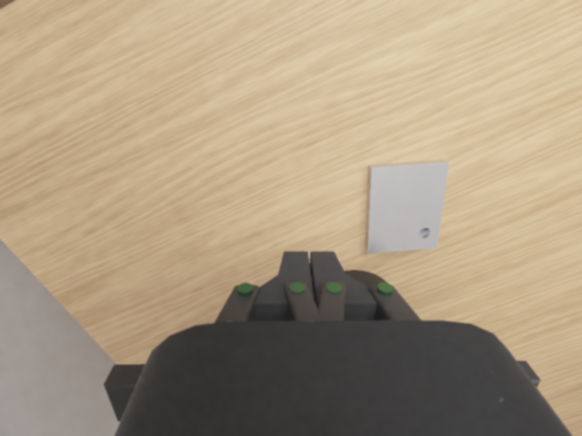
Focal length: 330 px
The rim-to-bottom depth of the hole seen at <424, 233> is 0.007 m.
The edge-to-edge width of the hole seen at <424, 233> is 0.008 m.
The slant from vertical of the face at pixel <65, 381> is 0 deg.
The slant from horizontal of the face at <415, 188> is 0 deg.
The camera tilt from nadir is 24 deg.
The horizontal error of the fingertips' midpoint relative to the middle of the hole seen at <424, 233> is 0.104 m.
